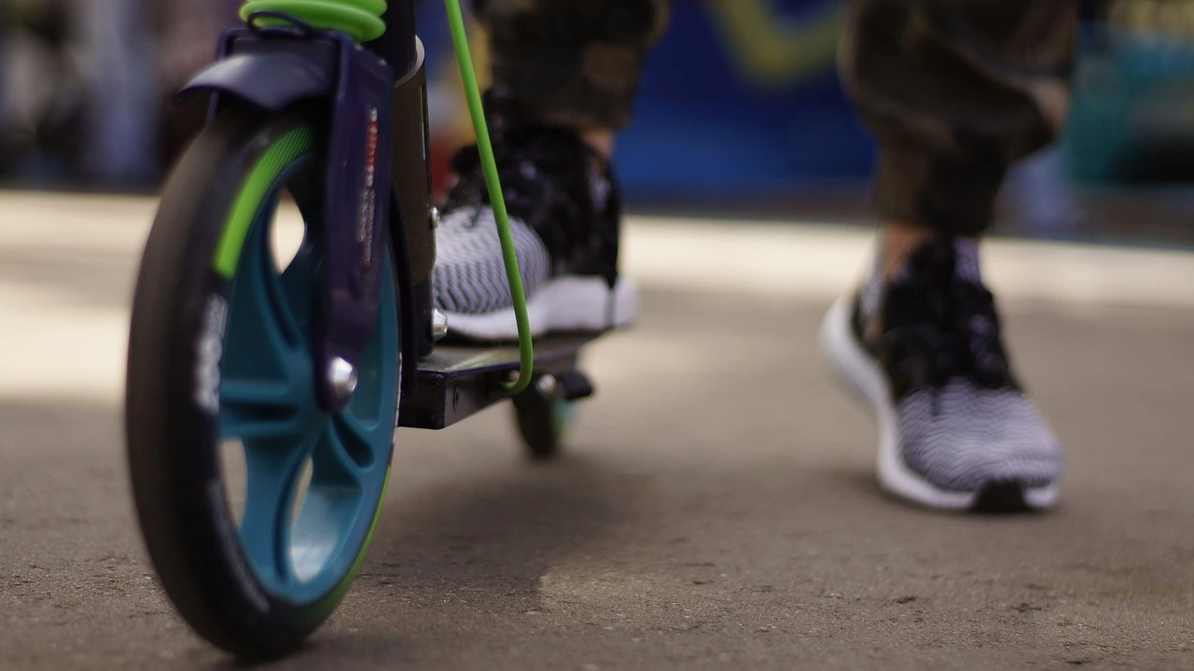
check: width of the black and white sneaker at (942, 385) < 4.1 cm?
nope
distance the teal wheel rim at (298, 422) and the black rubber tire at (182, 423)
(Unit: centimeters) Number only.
8.7
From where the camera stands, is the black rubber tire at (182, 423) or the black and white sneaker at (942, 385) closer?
black rubber tire
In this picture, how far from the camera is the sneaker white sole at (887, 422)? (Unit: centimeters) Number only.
131.1
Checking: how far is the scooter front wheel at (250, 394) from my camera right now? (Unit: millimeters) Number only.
873
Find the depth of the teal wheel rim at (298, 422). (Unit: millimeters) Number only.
898
